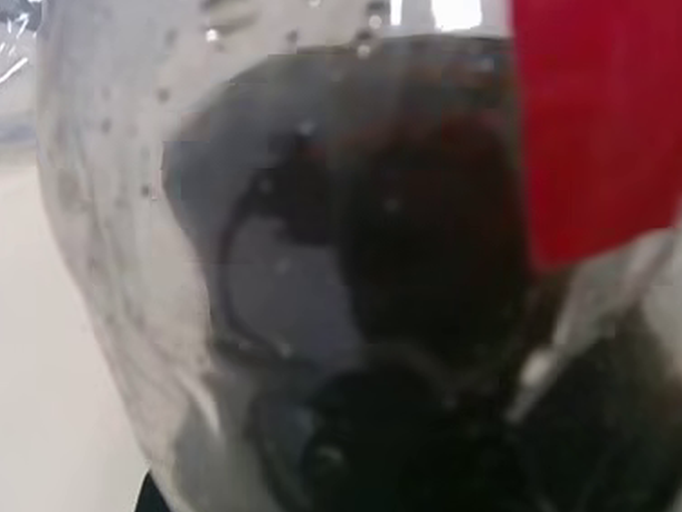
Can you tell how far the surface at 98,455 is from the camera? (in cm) 16.6cm
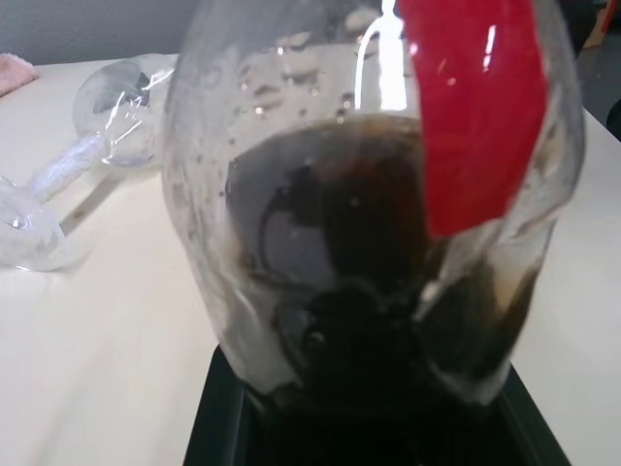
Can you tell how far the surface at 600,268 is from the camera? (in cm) 17.4cm
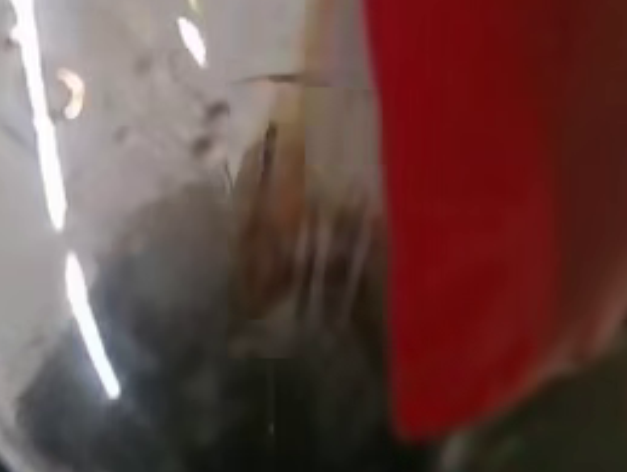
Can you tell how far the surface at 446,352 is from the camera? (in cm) 10.4cm
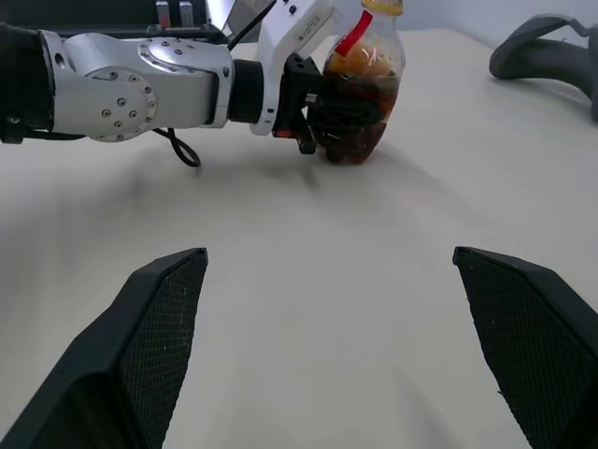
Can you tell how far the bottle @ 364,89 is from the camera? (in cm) 30.7cm
